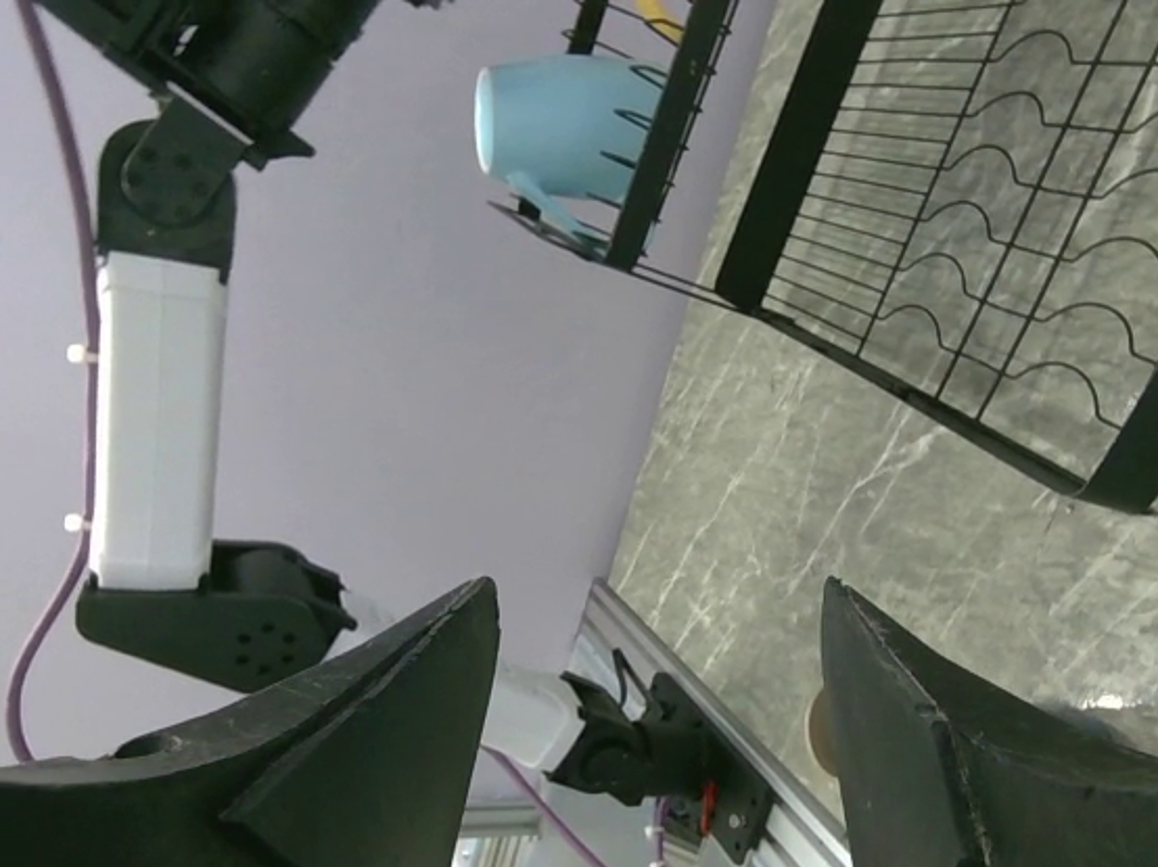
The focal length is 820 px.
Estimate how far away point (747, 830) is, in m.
0.631
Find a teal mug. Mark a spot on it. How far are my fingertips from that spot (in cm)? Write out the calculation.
Where the fingertips would meet: at (654, 599), depth ≈ 14.9 cm
Teal mug: at (559, 120), depth ≈ 45.0 cm
Forward = object depth − fingertip depth = 45.0 − 14.9 = 30.1 cm
Right of the fingertips ≈ -6.4 cm
Down from the fingertips ≈ -22.6 cm
Straight-line distance = √(forward² + right² + down²) = √(30.1² + (-6.4)² + (-22.6)²) = 38.2 cm
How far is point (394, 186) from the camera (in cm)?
73.6
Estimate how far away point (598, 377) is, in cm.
87.4
